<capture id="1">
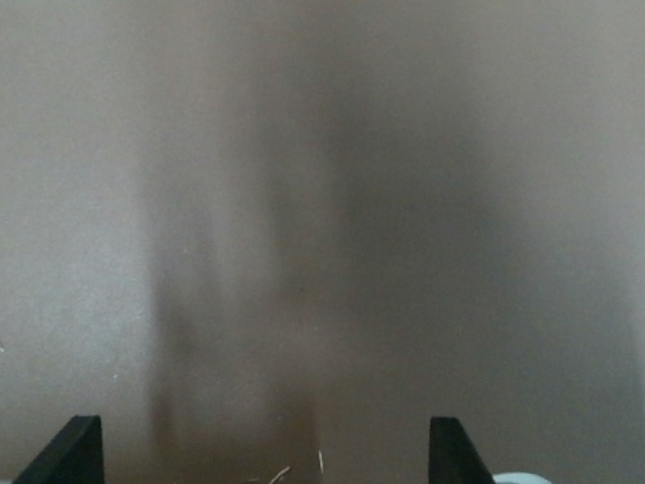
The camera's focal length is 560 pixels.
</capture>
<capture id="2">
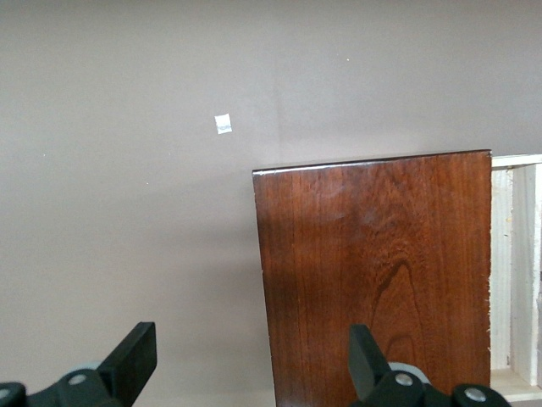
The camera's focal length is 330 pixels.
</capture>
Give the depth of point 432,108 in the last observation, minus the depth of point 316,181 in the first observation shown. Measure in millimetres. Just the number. 246
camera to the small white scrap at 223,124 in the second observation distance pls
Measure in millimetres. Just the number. 547
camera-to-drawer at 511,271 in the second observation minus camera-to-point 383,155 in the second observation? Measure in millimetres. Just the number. -96
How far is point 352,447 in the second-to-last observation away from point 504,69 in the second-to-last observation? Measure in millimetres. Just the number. 223
